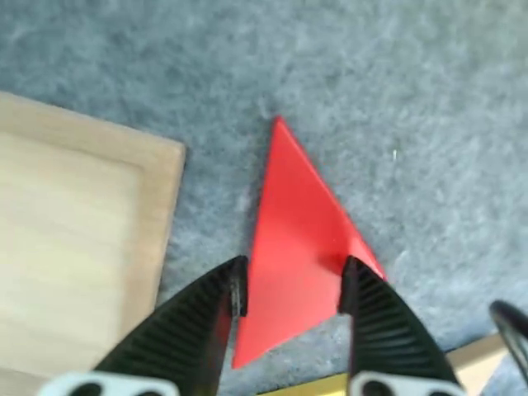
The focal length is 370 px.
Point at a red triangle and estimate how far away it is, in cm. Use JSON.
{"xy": [297, 247], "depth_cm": 12.6}
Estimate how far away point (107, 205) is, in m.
0.129
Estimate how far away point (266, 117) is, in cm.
12.1
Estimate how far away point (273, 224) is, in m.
0.124
